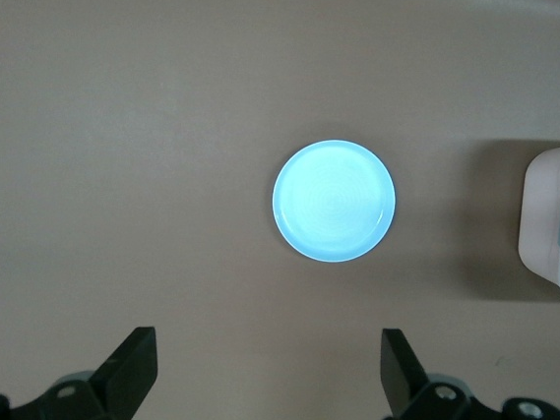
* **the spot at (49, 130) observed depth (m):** 0.594
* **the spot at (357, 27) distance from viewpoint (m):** 0.569
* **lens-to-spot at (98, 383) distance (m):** 0.117
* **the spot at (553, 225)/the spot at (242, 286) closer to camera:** spot at (553, 225)
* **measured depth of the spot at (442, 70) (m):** 0.573
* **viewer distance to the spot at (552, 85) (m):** 0.571
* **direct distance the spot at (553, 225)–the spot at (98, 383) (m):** 0.561
